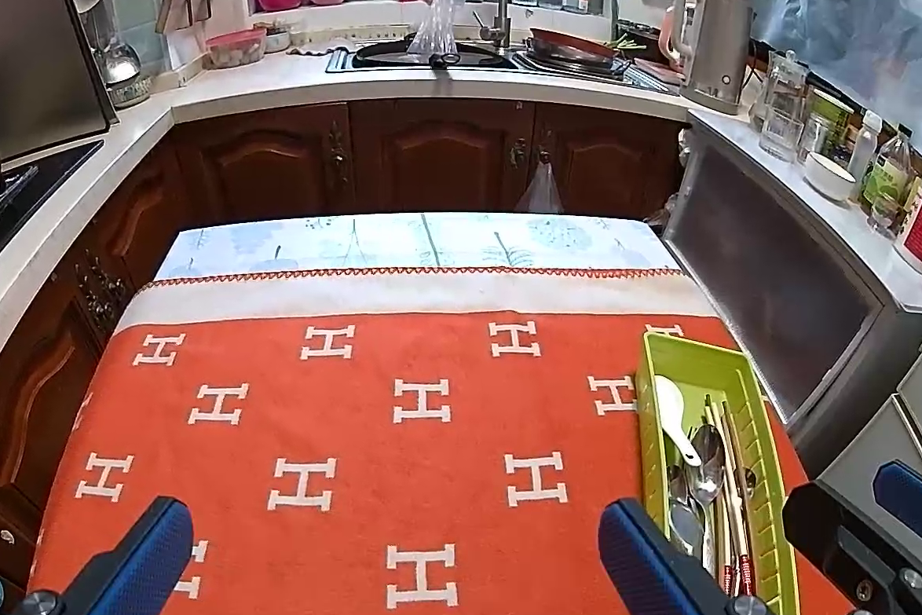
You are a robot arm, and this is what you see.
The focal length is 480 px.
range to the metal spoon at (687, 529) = 277 millimeters
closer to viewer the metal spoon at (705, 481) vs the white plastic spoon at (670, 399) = The metal spoon
